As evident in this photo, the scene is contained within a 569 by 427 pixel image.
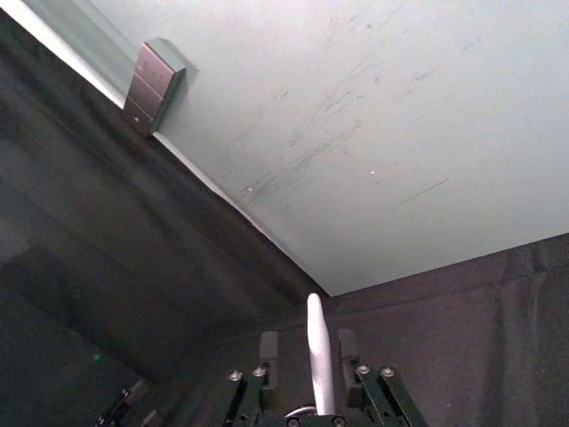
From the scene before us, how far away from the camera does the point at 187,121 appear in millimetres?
894

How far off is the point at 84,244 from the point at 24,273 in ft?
0.461

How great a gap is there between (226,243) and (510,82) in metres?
0.763

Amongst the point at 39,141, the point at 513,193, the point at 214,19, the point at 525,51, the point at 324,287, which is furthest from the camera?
the point at 324,287

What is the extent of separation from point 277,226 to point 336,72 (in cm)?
48.1

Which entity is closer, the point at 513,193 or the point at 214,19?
the point at 513,193

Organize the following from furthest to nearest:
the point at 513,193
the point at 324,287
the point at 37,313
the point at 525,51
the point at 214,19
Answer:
the point at 324,287, the point at 37,313, the point at 214,19, the point at 513,193, the point at 525,51

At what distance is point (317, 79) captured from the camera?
656 millimetres

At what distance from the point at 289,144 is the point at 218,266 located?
1.417 ft

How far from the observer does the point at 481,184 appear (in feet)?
2.092

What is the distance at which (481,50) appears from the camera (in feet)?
1.662

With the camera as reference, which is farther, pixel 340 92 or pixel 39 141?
pixel 39 141

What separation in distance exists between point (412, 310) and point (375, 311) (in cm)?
5.6

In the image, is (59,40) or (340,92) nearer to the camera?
(340,92)

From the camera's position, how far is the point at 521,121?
1.777 feet

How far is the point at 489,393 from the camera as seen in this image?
0.843 ft

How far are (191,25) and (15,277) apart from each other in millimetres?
705

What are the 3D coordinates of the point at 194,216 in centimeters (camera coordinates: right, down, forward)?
(-25.4, 0.7, 99.4)

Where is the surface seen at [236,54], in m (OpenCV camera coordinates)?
(-0.094, -0.320, 0.701)

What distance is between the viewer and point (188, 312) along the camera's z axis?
988 mm

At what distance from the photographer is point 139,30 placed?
2.538ft

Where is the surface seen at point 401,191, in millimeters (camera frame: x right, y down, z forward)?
(244, -46, 728)

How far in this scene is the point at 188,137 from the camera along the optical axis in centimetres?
93.4
